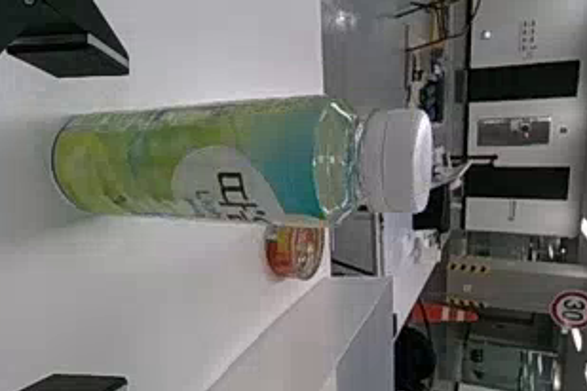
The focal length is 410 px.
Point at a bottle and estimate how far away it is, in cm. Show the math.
Position in the image: (284, 160)
Edges: (243, 103), (243, 221)
Size in pixels = 221 - 103 = 118 px
Physical size ≈ 4.8 cm
Distance = focal length · physical size / size in pixels = 410 · 4.8 / 118 = 16.7 cm
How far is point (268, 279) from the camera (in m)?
0.41
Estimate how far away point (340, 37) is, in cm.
281.3
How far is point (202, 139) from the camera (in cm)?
16.6
